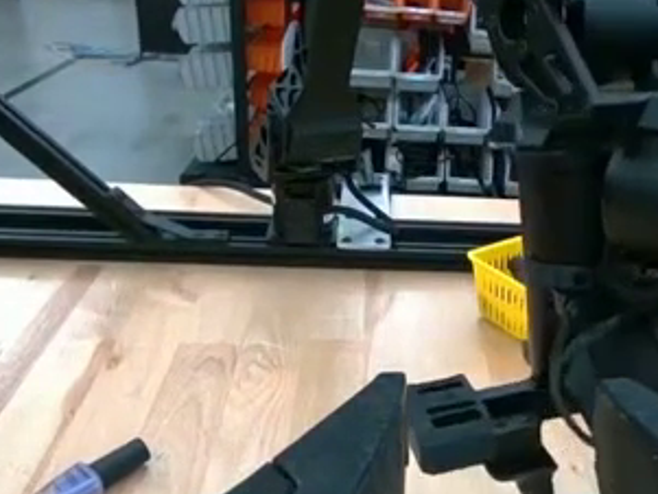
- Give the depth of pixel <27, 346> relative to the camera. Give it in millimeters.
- About 550 mm.
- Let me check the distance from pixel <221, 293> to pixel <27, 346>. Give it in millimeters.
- Approximately 152 mm.
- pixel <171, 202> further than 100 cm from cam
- no
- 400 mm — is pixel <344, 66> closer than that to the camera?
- no
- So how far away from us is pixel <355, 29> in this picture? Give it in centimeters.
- Around 54.5 cm.
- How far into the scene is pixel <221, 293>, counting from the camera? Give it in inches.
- It's about 24.4 in away.
